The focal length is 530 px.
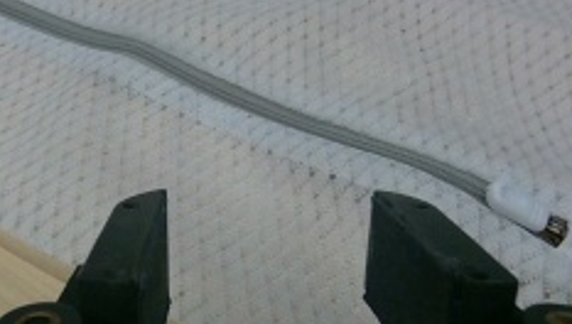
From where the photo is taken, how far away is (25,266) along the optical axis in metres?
0.152

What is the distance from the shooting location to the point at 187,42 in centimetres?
20.6

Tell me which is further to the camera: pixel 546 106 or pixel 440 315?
pixel 546 106

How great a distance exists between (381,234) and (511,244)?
0.297 feet

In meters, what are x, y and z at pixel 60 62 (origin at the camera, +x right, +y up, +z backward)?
(-0.087, 0.038, -0.199)

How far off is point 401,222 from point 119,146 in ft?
0.380

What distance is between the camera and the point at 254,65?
0.203m

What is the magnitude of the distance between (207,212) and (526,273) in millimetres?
98

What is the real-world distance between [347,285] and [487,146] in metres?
0.073

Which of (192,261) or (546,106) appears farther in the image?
(546,106)

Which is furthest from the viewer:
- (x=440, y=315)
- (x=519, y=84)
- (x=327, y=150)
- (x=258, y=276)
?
(x=519, y=84)

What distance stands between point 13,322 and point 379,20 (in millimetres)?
189

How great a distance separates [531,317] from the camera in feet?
0.236

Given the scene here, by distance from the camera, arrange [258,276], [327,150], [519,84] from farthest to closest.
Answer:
[519,84], [327,150], [258,276]

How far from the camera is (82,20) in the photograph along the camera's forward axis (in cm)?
21.2

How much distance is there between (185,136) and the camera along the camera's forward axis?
0.597 ft

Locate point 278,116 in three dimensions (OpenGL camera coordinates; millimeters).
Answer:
(-3, 16, -190)

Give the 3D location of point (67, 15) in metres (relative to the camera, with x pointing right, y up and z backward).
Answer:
(-0.090, 0.060, -0.213)

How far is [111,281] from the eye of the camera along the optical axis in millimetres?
68

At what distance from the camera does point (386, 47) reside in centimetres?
21.3

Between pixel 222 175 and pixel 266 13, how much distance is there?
0.079 meters

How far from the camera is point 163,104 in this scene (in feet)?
0.621

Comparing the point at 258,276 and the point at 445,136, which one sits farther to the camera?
the point at 445,136
